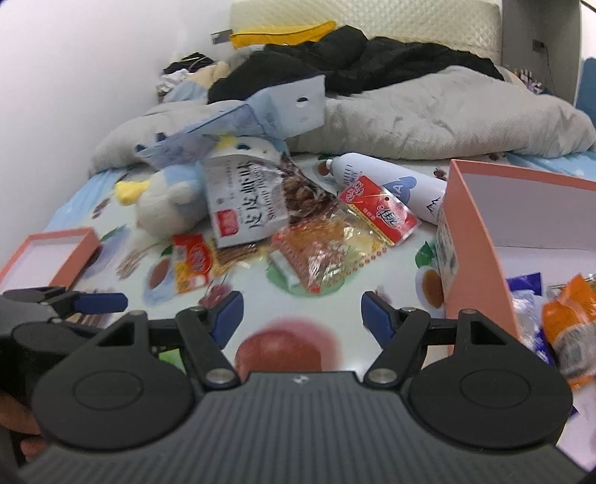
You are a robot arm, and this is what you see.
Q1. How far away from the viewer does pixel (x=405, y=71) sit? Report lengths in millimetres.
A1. 599 millimetres

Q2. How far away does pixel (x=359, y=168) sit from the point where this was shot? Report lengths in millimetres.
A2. 379 millimetres

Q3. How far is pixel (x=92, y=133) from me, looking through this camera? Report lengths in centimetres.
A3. 102.8 centimetres

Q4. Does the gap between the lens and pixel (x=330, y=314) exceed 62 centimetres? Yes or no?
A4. No

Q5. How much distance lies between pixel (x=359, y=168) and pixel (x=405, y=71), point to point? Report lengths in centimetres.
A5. 43.8 centimetres

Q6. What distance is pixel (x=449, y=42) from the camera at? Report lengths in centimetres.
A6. 126.5 centimetres

